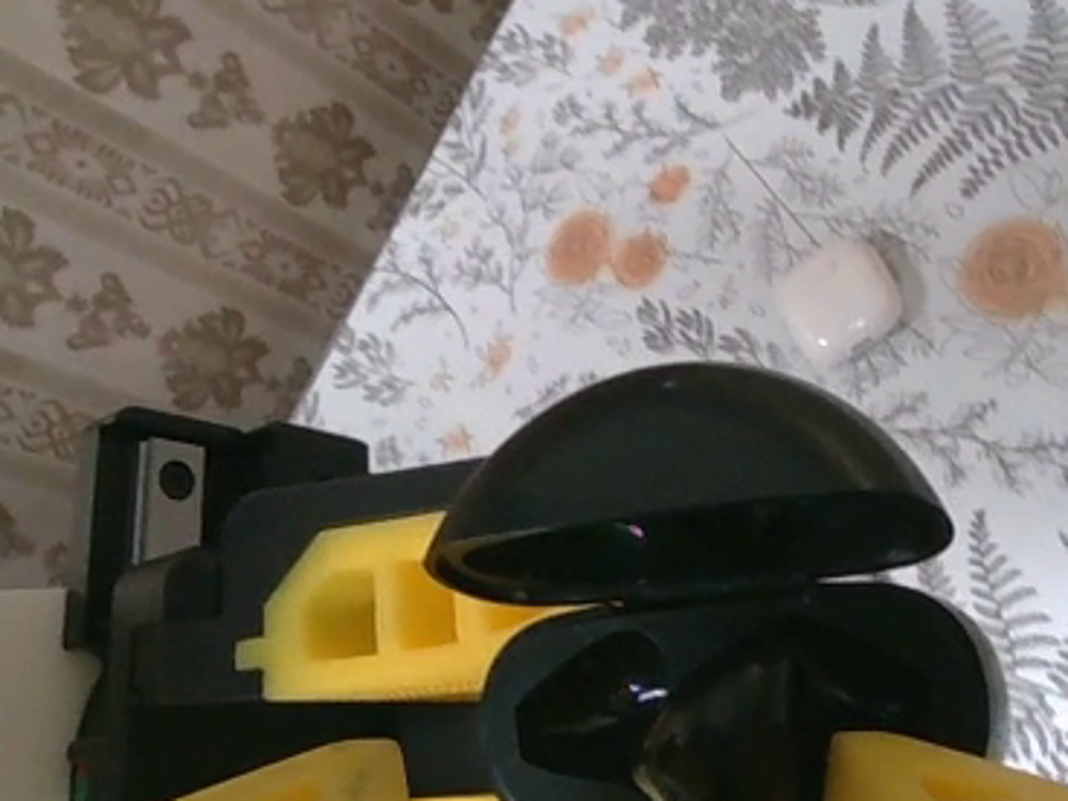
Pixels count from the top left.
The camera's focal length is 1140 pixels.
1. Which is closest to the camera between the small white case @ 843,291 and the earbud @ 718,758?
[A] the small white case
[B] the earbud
[B] the earbud
